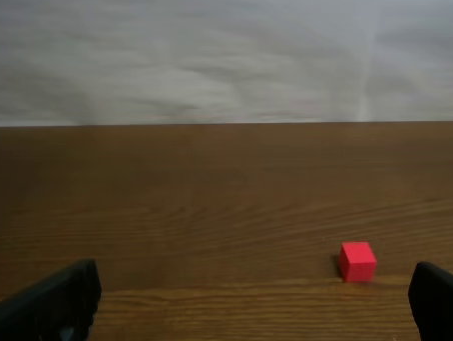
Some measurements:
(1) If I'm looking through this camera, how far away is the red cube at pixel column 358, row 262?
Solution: 0.301 meters.
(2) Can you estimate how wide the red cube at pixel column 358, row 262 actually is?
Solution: 0.034 meters.
